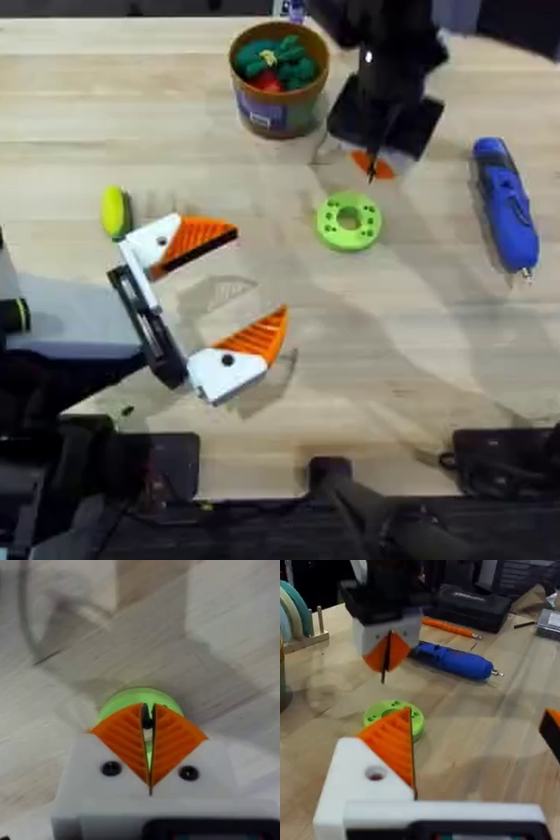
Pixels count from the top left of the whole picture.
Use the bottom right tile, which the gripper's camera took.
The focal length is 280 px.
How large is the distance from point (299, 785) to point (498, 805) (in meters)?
0.28

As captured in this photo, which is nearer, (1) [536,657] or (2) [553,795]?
(2) [553,795]

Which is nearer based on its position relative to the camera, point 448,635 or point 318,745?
point 318,745

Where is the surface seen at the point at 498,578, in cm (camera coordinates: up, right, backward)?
(59.0, 38.2, -138.9)

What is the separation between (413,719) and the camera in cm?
41.1

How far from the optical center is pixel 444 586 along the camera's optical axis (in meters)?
0.88

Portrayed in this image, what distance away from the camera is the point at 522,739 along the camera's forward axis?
0.43 m

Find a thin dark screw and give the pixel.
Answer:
(382,673)

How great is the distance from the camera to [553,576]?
130.3 cm

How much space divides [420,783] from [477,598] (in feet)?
2.10

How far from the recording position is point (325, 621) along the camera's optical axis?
0.72 metres

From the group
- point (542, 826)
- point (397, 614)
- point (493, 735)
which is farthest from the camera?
point (493, 735)

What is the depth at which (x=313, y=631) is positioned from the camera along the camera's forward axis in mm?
604

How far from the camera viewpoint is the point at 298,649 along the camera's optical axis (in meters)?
0.58

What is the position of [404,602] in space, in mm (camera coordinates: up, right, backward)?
(109, -17, -317)

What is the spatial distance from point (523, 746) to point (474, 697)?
0.13 metres

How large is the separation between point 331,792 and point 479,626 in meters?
0.73

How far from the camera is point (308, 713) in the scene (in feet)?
1.39
